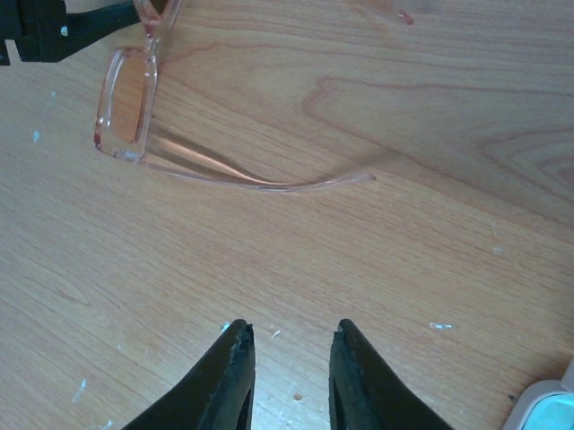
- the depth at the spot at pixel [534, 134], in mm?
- 158 millimeters
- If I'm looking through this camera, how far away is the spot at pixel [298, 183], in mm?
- 193 millimeters
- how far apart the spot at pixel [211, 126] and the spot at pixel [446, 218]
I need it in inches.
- 5.6 inches
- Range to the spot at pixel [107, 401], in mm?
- 228 millimeters
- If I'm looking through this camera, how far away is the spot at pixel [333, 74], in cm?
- 18.9 centimeters
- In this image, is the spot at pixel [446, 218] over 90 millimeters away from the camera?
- yes
